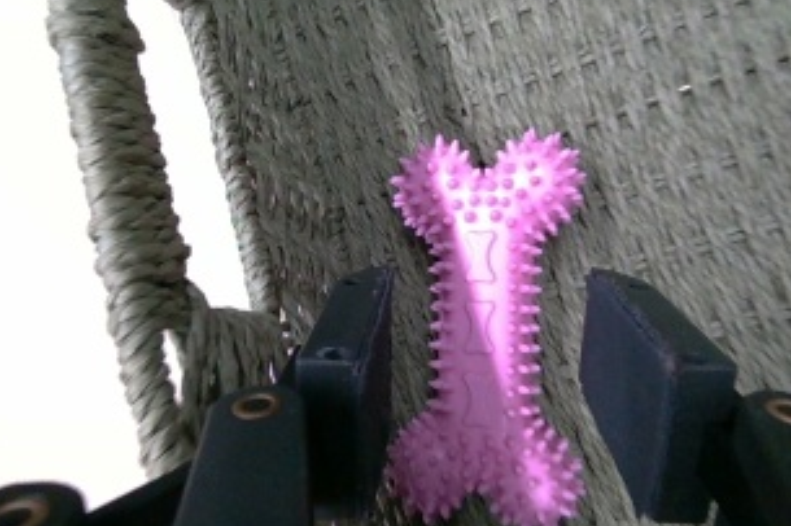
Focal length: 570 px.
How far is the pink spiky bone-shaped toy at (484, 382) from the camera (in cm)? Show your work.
Real size ~ 9.5 cm
Opposite edges: (484, 169), (484, 498)
Apparent size = 498 - 169 = 329 px
Distance = focal length * real size / apparent size = 570 * 9.5 / 329 = 16.5 cm
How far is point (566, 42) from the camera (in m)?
0.193
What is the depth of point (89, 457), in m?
0.224
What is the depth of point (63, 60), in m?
0.094
